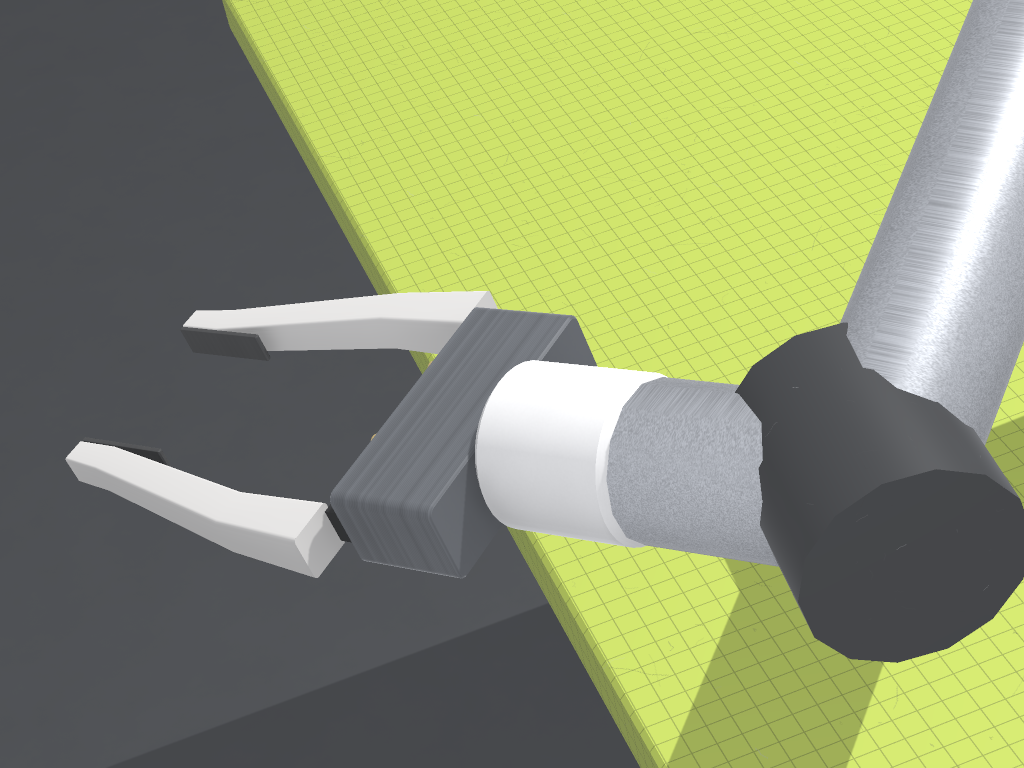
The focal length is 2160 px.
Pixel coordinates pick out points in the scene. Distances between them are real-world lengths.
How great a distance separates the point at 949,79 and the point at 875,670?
0.217m

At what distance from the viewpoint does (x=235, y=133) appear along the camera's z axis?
2480mm

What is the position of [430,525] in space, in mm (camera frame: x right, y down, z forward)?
(-24, 41, 626)

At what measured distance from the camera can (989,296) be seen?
1.919 ft

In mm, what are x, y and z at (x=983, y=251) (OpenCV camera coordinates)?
(129, -36, 588)

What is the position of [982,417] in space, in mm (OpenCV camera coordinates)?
(127, 9, 581)

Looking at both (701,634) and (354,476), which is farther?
(701,634)

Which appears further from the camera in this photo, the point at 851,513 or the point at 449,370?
the point at 449,370

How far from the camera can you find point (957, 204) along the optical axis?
0.595m

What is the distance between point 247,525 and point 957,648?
251 mm

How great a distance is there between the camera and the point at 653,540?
613mm

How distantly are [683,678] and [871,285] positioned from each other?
20.6 cm

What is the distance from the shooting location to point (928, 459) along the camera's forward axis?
0.543 metres

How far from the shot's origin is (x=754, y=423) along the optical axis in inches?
23.05

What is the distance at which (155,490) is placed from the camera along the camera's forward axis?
69.6cm

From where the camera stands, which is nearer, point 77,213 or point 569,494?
point 569,494

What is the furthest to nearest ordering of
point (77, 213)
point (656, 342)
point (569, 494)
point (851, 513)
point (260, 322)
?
point (77, 213) → point (656, 342) → point (260, 322) → point (569, 494) → point (851, 513)

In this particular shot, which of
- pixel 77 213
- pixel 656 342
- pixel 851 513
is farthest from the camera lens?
pixel 77 213

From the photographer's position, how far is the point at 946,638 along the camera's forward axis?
57.4 cm

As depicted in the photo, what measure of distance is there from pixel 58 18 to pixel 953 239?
2378 millimetres

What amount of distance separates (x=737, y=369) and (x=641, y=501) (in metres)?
0.290

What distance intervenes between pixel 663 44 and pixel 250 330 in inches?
16.98

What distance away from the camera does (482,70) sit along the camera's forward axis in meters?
1.129
